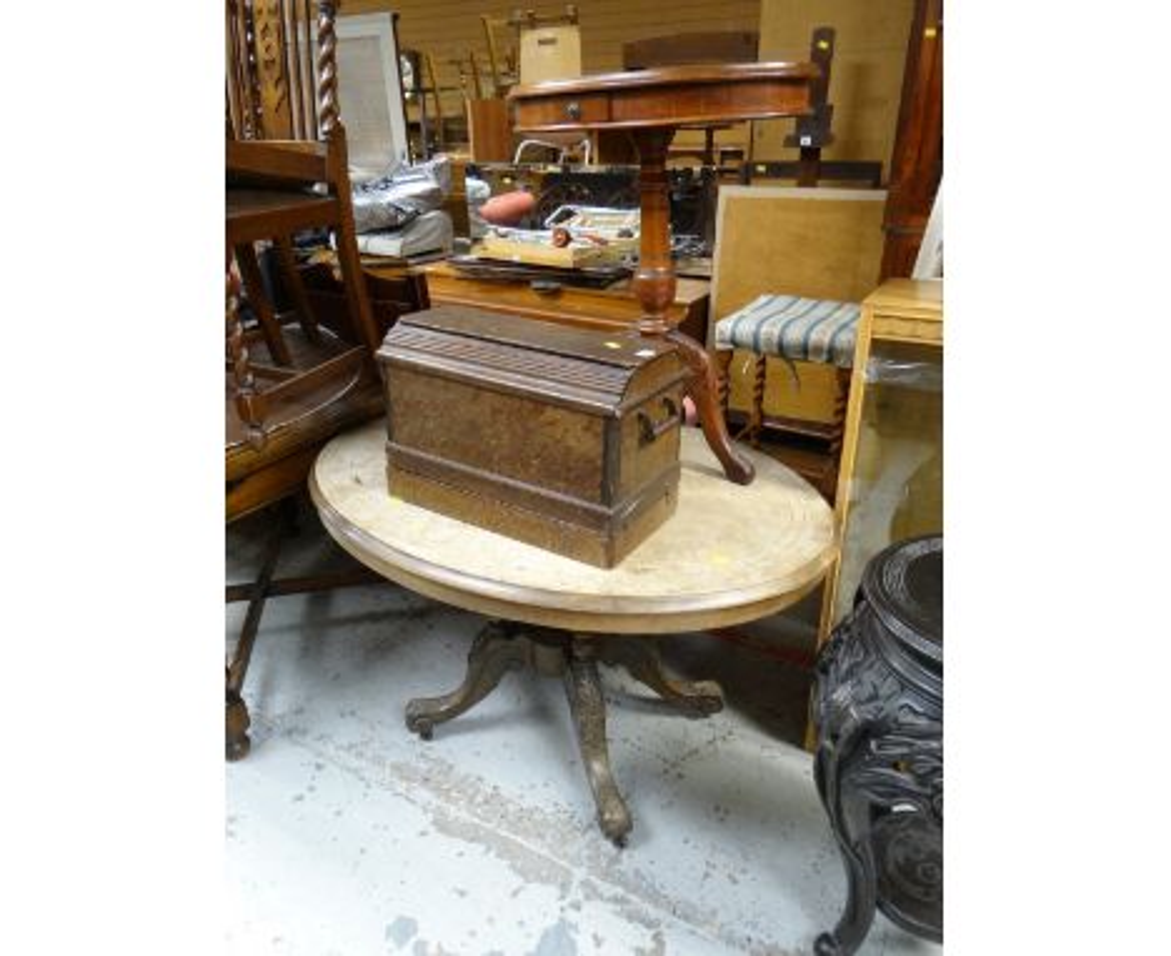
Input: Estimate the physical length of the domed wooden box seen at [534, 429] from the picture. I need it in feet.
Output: 1.9 feet
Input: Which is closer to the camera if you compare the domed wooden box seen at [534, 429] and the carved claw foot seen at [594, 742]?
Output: the domed wooden box
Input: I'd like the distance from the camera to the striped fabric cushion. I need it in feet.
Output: 7.8 feet
